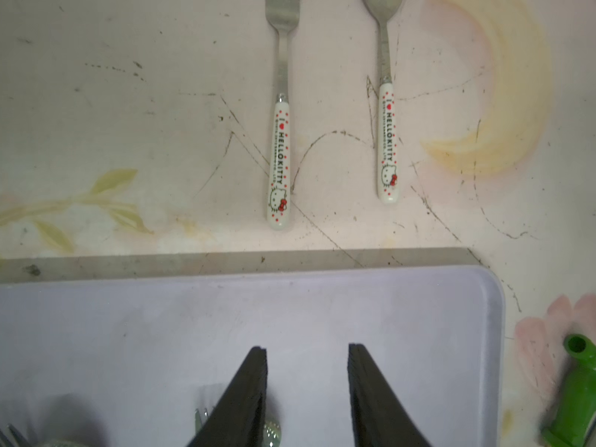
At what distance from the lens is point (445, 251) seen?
0.666ft

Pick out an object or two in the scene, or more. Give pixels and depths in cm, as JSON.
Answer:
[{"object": "white-handled fork", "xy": [279, 154], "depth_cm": 16.9}]

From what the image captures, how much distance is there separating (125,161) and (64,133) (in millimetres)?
37

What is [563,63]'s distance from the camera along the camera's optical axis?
0.21m

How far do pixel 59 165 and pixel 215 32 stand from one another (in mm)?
127

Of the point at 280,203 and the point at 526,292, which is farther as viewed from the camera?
the point at 526,292

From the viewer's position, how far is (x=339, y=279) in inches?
7.48

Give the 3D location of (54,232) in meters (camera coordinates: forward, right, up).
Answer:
(0.164, -0.152, -0.005)

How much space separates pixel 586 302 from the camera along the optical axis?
22.8 cm

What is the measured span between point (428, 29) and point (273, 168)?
6.33 inches

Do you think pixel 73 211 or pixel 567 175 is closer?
pixel 73 211

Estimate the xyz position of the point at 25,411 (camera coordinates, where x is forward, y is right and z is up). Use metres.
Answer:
(0.166, -0.169, -0.109)

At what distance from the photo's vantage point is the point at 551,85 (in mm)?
207

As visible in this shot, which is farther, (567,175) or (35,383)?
(567,175)

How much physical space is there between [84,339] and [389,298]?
21.1cm

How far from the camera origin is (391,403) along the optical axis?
0.07 m

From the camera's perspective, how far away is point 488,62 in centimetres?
19.7

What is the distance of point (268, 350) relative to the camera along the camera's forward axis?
0.19 meters
